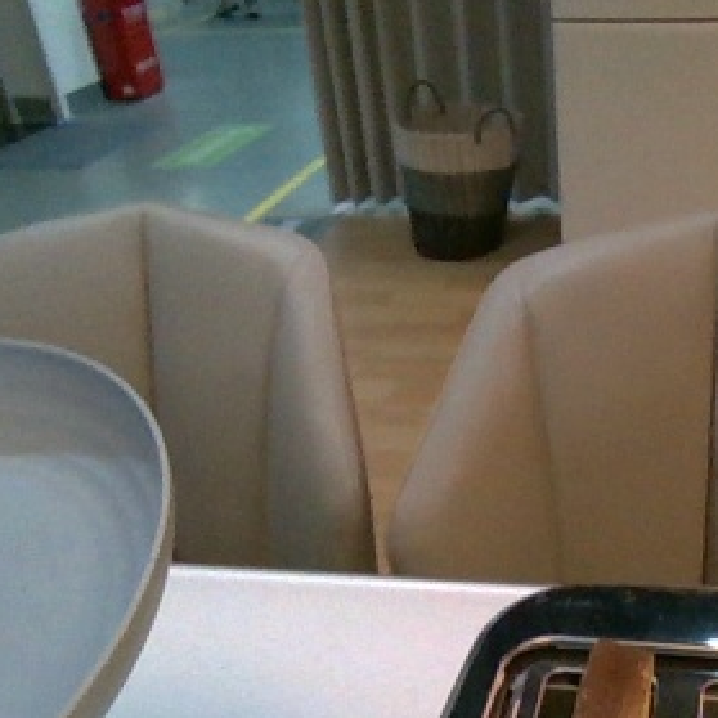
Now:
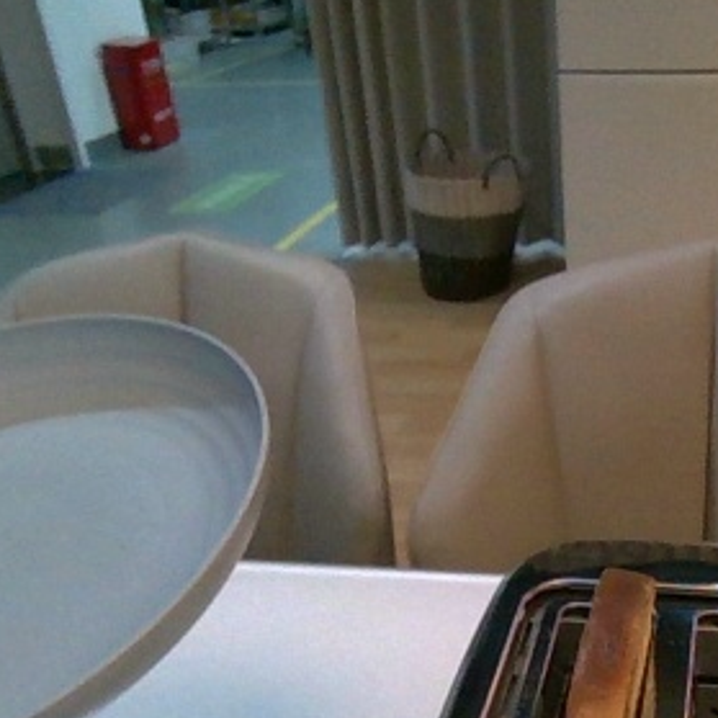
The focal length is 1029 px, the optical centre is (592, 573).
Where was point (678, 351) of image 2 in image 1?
[679, 334]
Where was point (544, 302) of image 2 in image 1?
[534, 282]
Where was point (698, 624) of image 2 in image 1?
[706, 694]
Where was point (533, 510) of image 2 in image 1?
[523, 507]
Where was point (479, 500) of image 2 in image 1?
[465, 498]
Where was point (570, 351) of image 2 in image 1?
[562, 335]
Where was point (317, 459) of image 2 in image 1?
[292, 450]
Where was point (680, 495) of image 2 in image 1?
[681, 488]
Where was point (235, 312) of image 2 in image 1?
[201, 291]
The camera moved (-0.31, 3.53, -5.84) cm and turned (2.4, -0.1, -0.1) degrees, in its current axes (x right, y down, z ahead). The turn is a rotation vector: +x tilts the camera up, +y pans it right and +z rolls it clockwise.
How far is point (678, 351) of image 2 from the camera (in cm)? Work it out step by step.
Same point in image 1: (679, 334)
Lens distortion: small
Without the rotation = (679, 334) rotated by (-2.4, 0.1, 0.1) degrees = (680, 379)
Parallax in y = 379 − 351 = 28 px
Pixels from centre = 379 − 573 = -194 px
Depth = (focal length × move down − pixels from centre × move ahead) ÷ parallax = (1029 × 3.53 − (-194) × (-5.84)) ÷ 28 = (3632.37 − 1132.96) ÷ 28 = 2499.41 ÷ 28 = 89.3 cm
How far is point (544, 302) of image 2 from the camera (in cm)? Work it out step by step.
Same point in image 1: (534, 282)
Lens distortion: small
Without the rotation = (534, 282) rotated by (-2.4, 0.1, 0.1) degrees = (537, 328)
Parallax in y = 328 − 302 = 26 px
Pixels from centre = 328 − 573 = -245 px
Depth = (focal length × move down − pixels from centre × move ahead) ÷ parallax = (1029 × 3.53 − (-245) × (-5.84)) ÷ 26 = (3632.37 − 1430.8) ÷ 26 = 2201.57 ÷ 26 = 84.7 cm
